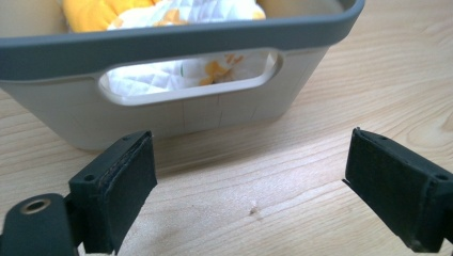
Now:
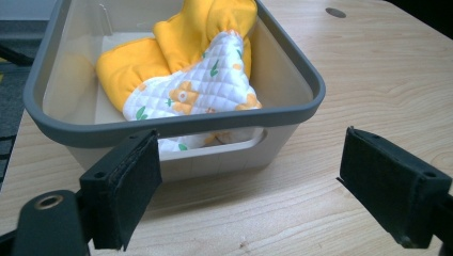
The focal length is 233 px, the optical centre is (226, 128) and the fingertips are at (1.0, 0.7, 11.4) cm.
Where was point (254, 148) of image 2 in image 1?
[265, 88]
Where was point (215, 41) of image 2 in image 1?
out of view
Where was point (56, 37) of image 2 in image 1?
out of view
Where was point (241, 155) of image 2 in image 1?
[248, 99]
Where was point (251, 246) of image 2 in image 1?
[264, 213]
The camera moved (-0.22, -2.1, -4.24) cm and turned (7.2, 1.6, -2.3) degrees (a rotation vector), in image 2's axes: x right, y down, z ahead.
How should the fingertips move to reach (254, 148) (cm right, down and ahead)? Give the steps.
In image 1: (265, 88)
Lens distortion: small
With the camera's turn undone = (265, 88) rotated by (-7.2, -1.6, 2.3) degrees = (259, 119)
Shift in y = 119 − 148 = -29 px
Pixels from centre = 119 − 128 = -9 px
Depth = (focal length × move down − pixels from centre × move ahead) / shift = (233 × (-2.1) − (-9) × (-4.24)) / (-29) = (-489.3 − 38.16) / (-29) = -527.46 / (-29) = 18.2 cm
Right of the camera = (x − centre x) × depth / focal length = (254 − 226) × 18.2 / 233 = 2.2 cm
Down from the camera = (y − centre y) × depth / focal length = (148 − 128) × 18.2 / 233 = 1.6 cm
Offset = (right, down, depth) − fingertips = (2.2, 1.6, 18.2) − (1.0, 0.7, 11.4) = (1.2, 0.9, 6.8) cm
If I closed now, would that point be between the fingertips? no
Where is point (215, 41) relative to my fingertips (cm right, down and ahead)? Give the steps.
In image 1: out of view, so can't triangulate
Depth by eye ≈ 20.6 cm
Right of the camera = (x − centre x) × depth / focal length = (215 − 226) × 20.6 / 233 = -1.0 cm
Down from the camera = (y − centre y) × depth / focal length = (41 − 128) × 20.6 / 233 = -7.7 cm
Offset = (right, down, depth) − fingertips = (-1.0, -7.7, 20.6) − (1.0, 0.7, 11.4) = (-2.0, -8.4, 9.2) cm
If I closed now, would that point be between the fingertips? no
